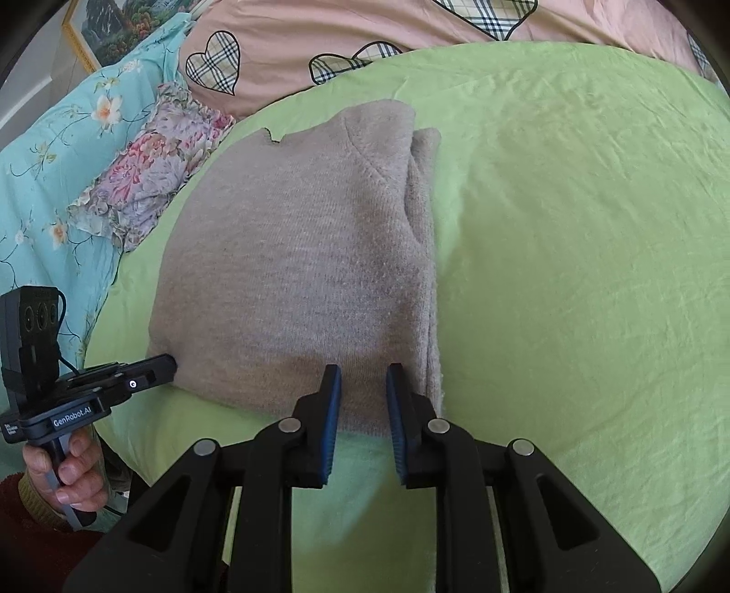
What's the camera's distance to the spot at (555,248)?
About 12.7cm from the camera.
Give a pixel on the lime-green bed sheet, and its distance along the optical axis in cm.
(570,273), 11.4cm
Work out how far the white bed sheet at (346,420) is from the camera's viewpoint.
I can't spot any white bed sheet.
